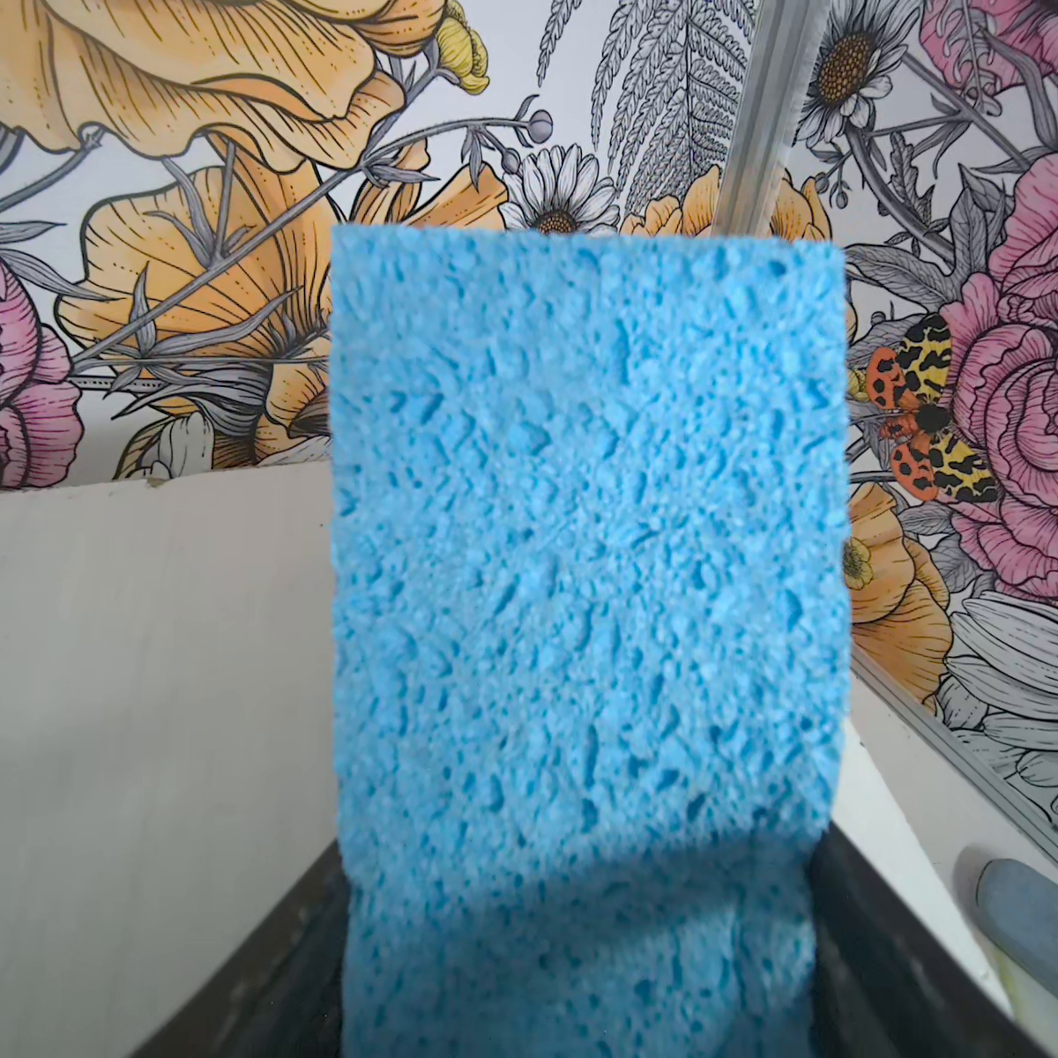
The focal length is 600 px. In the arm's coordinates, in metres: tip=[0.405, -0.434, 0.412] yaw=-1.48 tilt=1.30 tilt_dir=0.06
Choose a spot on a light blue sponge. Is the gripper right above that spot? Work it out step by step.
Light blue sponge: at (586, 548)
Spot straight below the gripper: (587, 854)
Offset right in the image ≈ -0.004 m
Offset up in the image ≈ 0.017 m
Image right, in the arm's axes = (cos(yaw), sin(yaw)) = (cos(-1.48), sin(-1.48)) = (0.091, -0.996)
Image up, in the arm's axes = (-sin(yaw), cos(yaw)) = (0.996, 0.091)
Move = offset right × image right + offset up × image up = -0.004 × (0.091, -0.996) + 0.017 × (0.996, 0.091) = (0.017, 0.006) m
New position = tip + move = (0.405, -0.434) + (0.017, 0.006) = (0.422, -0.428) m
Distance to move = √(0.017² + 0.006²) = 0.018 m
Lined up (within 0.02 m)? 0.018 < 0.02, so yes
